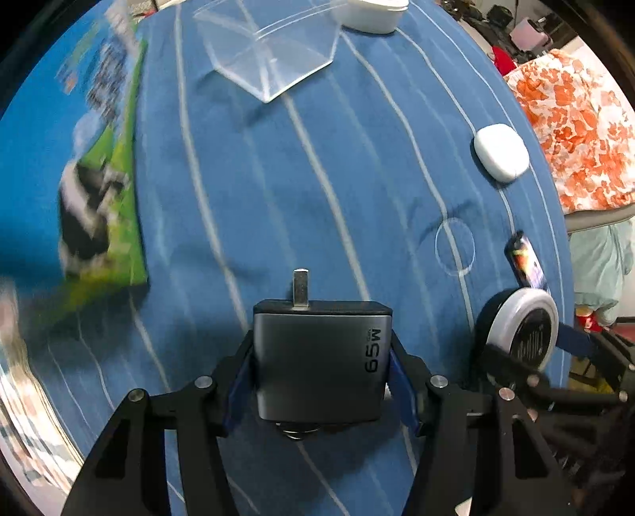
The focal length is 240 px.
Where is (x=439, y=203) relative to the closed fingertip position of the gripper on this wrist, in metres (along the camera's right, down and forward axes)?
(0.075, -0.076, 0.003)

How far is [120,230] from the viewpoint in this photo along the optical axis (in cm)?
9.7

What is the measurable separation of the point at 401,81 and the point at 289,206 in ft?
0.431

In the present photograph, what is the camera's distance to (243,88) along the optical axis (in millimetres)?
123

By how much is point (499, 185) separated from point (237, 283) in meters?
0.194

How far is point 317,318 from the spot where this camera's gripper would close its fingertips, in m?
0.041

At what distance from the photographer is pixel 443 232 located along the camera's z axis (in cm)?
13.3

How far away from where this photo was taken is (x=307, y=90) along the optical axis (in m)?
0.127

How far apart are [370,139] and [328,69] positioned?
0.066 metres

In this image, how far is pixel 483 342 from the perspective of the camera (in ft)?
0.406

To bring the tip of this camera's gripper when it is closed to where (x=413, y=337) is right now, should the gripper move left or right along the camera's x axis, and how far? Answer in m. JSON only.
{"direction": "right", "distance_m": 0.056}

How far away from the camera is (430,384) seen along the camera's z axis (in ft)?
0.235

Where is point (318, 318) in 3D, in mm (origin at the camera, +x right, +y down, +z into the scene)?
(0, 19, 93)

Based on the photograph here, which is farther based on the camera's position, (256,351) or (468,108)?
(468,108)

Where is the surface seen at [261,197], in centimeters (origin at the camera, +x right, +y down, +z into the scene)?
(-3.0, -3.9, 12.4)

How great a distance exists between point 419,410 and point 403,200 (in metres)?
0.110

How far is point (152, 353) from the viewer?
0.117 meters

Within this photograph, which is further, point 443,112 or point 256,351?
point 443,112

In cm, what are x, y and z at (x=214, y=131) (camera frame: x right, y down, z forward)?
(-6.3, -8.5, 12.1)

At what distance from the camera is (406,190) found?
0.131m

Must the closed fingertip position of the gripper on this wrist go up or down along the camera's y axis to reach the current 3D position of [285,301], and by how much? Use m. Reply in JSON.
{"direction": "up", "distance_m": 0.020}

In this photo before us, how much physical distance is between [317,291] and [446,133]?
0.142m

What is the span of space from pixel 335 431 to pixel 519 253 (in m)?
0.176

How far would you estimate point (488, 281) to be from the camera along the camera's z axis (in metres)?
0.136
